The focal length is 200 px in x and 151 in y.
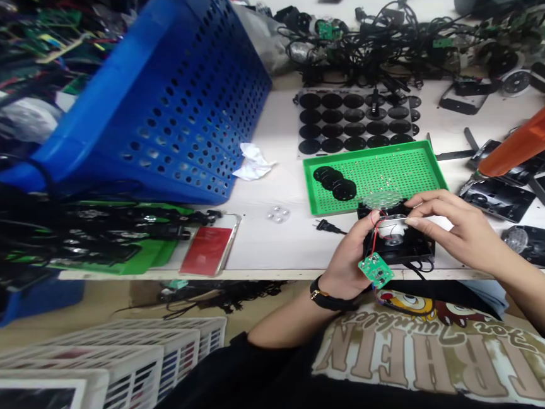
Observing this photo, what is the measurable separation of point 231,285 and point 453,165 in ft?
2.56

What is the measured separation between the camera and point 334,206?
0.37 meters

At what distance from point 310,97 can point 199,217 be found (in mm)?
398

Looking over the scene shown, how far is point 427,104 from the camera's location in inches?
13.91

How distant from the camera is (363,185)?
35.6 centimetres

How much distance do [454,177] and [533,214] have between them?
0.548 feet

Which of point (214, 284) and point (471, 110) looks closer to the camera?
point (471, 110)

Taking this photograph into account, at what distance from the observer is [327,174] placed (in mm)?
397

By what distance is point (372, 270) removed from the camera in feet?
0.61

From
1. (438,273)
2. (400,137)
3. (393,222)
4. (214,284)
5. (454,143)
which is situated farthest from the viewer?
(214,284)

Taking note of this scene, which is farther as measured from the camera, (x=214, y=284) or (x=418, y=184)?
(x=214, y=284)

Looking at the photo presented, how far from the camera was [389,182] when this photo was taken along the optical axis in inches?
13.08

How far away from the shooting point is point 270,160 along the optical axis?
47.6 centimetres

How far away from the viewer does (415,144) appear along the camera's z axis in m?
0.32

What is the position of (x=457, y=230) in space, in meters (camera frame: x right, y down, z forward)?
(0.175, 0.036, 0.152)

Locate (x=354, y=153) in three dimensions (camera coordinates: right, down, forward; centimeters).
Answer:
(14.5, -13.0, 37.0)

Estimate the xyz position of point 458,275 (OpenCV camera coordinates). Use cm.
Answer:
(27.4, 15.3, 23.4)

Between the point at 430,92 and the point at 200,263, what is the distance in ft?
2.29

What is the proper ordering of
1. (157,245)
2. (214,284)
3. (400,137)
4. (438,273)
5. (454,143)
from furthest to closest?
(214,284)
(157,245)
(400,137)
(454,143)
(438,273)

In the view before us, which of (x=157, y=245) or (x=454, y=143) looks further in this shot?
(x=157, y=245)

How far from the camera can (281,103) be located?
0.51 metres

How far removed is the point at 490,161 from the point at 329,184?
26.9cm

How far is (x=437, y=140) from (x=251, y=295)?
38.81 inches
